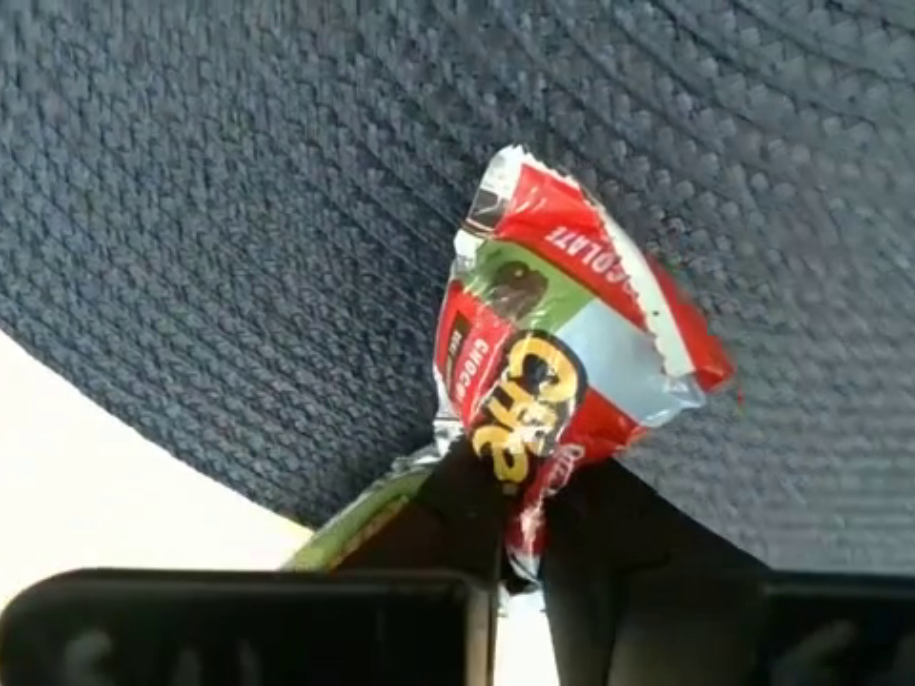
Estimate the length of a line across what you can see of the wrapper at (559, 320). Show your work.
Real size ~ 4.2 cm
Edges: (441, 443), (633, 244)
Size in pixels = sqrt((633 - 441)**2 + (443 - 244)**2) = 277 px
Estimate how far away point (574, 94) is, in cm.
8.2
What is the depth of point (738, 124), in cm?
8.3
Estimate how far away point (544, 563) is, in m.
0.084
